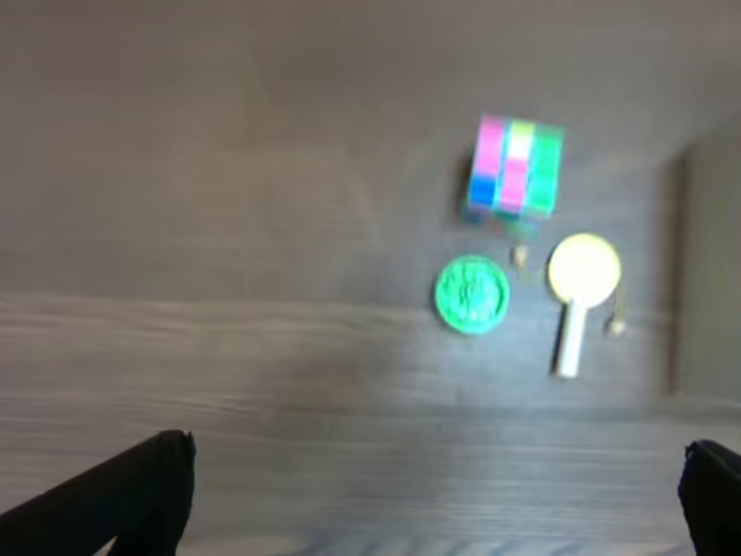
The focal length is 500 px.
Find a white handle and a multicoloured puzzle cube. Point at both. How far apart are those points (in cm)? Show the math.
White handle: pixel (573, 325), depth ≈ 36.2 cm
Multicoloured puzzle cube: pixel (519, 145), depth ≈ 33.3 cm
Offset across the image ≈ 12.9 cm
Depth offset = 36.2 - 33.3 = 2.9 cm
Total distance = √(offset across the image² + depth offset²) = √(12.9² + 2.9²) = 13.2 cm
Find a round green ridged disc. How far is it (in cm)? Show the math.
Pixel: (471, 284)
Edges: (472, 255), (472, 332)
Apparent size = 332 - 255 = 77 px
Actual size ≈ 5.4 cm
Depth = focal length · actual size / apparent size = 500 · 5.4 / 77 = 35.1 cm
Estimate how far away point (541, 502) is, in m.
0.355
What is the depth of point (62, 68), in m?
0.395
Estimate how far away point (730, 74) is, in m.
0.406
